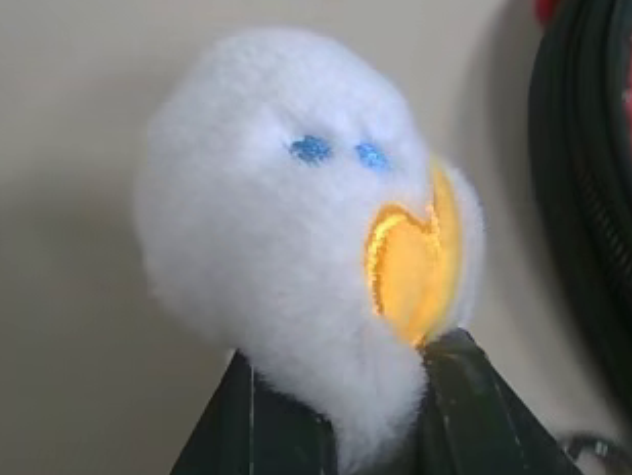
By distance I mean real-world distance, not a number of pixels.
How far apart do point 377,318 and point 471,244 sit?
0.022 meters

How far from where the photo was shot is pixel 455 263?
86 mm

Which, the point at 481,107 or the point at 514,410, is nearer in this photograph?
the point at 514,410

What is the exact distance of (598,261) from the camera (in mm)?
138

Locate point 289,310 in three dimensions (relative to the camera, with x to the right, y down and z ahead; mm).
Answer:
(-2, 7, 72)

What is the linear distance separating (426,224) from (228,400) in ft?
0.092

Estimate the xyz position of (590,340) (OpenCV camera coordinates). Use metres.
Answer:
(0.046, 0.018, 0.139)

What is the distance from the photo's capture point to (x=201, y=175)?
81 millimetres

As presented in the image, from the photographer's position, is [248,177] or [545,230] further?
[545,230]

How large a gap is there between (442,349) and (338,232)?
0.016 m

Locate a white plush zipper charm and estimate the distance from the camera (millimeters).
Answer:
(291,238), 75 millimeters

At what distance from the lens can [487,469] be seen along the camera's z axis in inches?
2.61

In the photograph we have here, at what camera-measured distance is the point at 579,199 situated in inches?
5.63

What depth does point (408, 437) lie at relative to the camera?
72 millimetres

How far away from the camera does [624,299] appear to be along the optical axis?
0.442ft

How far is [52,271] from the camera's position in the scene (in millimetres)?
109
